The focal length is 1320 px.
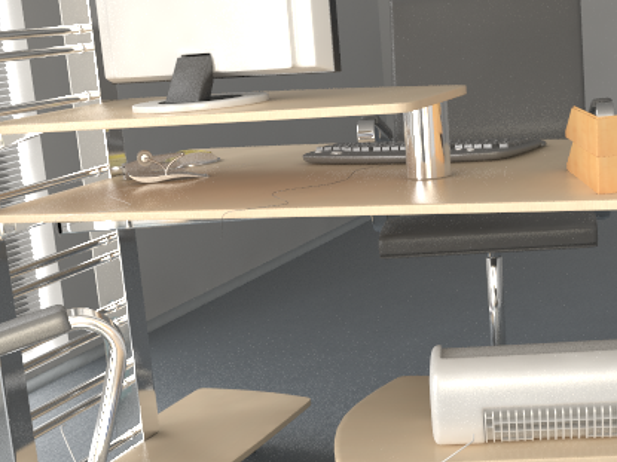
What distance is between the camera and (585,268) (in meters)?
5.02

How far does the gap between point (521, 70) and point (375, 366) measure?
101 cm

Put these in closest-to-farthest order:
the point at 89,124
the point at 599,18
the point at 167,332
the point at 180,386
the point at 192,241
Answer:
1. the point at 89,124
2. the point at 180,386
3. the point at 167,332
4. the point at 192,241
5. the point at 599,18

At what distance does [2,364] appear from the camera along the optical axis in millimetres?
2468

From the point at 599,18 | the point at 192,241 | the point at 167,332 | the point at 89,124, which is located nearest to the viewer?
the point at 89,124

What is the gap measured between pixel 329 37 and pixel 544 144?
62cm

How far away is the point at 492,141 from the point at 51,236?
1927mm

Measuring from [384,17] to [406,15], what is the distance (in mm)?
3421

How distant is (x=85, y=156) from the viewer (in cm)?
285

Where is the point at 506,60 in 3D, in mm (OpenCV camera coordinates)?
(501, -430, 3393)

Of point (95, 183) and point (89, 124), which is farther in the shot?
point (95, 183)

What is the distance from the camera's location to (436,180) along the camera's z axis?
7.64 feet

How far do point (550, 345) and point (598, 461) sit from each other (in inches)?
9.2

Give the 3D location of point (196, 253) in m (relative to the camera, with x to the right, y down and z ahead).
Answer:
(-0.42, 0.09, 4.99)

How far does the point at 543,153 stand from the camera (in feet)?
8.44

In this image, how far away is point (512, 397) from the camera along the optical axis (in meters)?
2.23

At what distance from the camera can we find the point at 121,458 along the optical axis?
2827 mm

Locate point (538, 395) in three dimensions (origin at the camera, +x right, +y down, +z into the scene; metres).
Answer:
(0.39, 0.28, 2.22)

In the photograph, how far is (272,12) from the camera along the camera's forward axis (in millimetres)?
2277

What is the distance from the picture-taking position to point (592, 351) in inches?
88.3

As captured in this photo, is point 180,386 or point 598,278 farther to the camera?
point 598,278

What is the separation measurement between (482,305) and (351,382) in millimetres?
957
